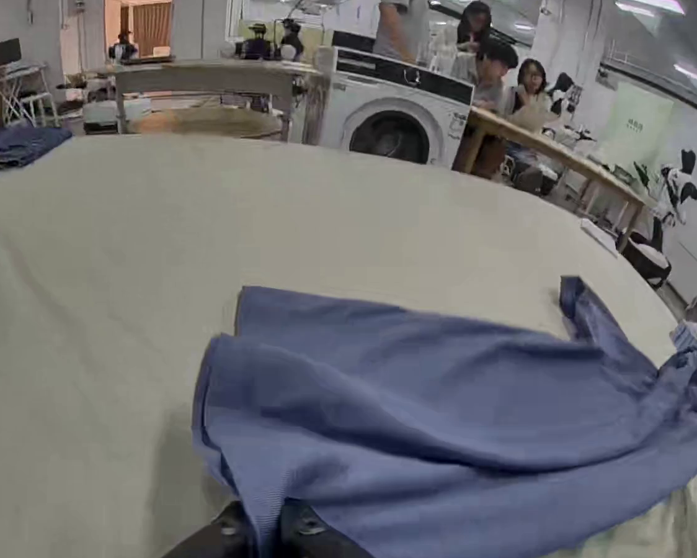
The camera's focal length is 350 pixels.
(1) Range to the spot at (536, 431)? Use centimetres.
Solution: 25.6
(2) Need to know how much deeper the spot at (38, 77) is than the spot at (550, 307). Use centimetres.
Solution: 267.7
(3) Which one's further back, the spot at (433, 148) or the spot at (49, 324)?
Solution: spot at (433, 148)
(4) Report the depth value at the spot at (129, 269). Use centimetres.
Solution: 32.5
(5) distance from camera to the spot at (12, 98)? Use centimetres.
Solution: 241.2
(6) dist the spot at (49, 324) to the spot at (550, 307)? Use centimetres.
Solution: 64.4
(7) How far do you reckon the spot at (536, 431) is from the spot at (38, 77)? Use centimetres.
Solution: 605.4
